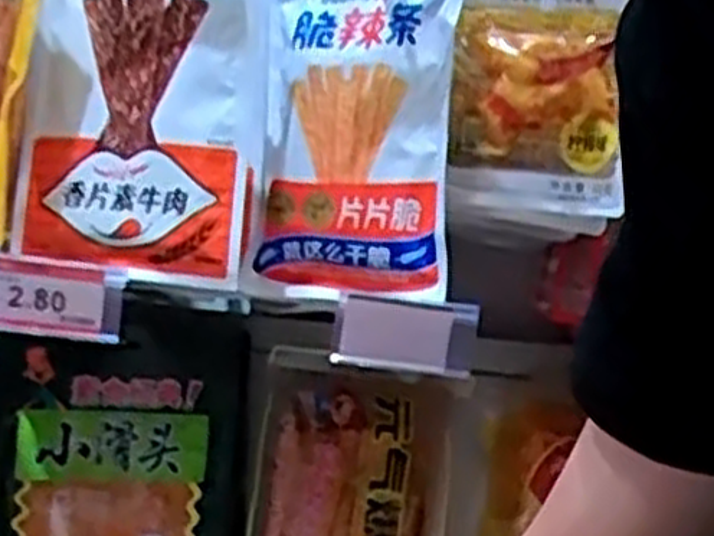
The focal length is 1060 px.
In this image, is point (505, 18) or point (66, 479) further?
point (66, 479)

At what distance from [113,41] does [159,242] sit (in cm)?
12.7

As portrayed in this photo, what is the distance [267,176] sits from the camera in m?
0.707

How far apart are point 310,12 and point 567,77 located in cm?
18.2

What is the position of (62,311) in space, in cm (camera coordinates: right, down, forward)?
(-16.6, 2.5, 61.0)

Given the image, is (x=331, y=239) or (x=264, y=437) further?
(x=264, y=437)

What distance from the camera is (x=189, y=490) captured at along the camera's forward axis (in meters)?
0.825

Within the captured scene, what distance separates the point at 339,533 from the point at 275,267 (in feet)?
0.987

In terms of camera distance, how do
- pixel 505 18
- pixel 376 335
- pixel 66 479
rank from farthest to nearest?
pixel 66 479, pixel 505 18, pixel 376 335

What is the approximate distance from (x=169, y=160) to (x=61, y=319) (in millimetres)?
112

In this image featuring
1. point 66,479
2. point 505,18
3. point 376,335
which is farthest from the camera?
point 66,479

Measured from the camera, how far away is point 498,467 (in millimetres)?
921

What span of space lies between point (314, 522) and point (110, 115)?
0.413 m

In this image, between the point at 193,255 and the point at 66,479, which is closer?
the point at 193,255

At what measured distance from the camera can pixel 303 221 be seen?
675mm

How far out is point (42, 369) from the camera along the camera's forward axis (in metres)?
0.804

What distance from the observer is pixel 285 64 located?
717 mm

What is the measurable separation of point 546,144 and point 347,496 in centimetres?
38.9

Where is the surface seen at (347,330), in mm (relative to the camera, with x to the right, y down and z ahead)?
(-5, 36, 605)

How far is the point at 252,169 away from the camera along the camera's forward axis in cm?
67.7

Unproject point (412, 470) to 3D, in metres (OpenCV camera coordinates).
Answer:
(0.048, 0.176, 0.925)

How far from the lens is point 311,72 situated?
2.249 feet

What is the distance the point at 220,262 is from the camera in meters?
0.647
